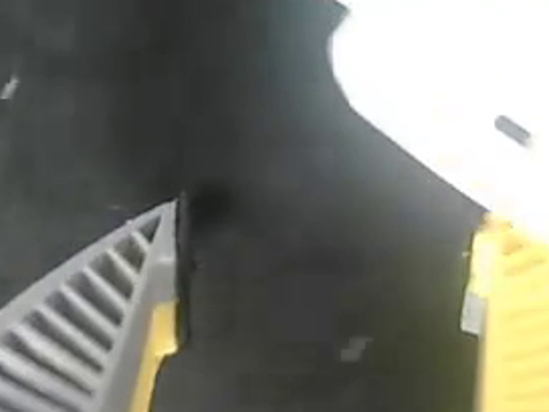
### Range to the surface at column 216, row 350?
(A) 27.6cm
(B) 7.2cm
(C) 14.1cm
(C) 14.1cm

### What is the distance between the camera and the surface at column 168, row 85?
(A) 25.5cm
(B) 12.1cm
(B) 12.1cm

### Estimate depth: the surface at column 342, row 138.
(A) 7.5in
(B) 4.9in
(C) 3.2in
(B) 4.9in

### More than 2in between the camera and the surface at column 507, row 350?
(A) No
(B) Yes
(B) Yes

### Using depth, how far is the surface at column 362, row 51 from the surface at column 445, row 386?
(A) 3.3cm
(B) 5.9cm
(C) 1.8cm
(B) 5.9cm

